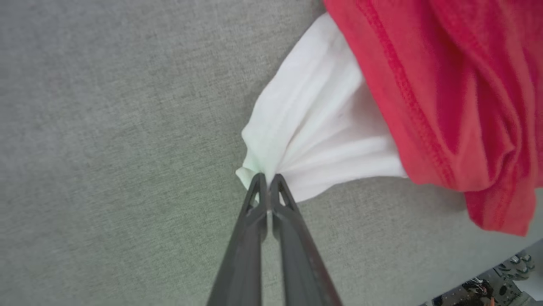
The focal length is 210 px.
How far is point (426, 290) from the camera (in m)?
0.163
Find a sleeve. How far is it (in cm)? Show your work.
Position in the image: (323, 128)
Endpoints: (247, 151), (370, 93)
Size in pixels = sqrt((370 - 247)^2 + (151 - 93)^2) = 136 px
Physical size ≈ 7.3 cm
Depth = focal length * physical size / size in pixels = 210 * 7.3 / 136 = 11.3 cm
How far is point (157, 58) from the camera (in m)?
0.108
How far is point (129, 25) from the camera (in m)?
0.106
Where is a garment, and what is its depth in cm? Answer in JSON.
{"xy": [446, 98], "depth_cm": 10.5}
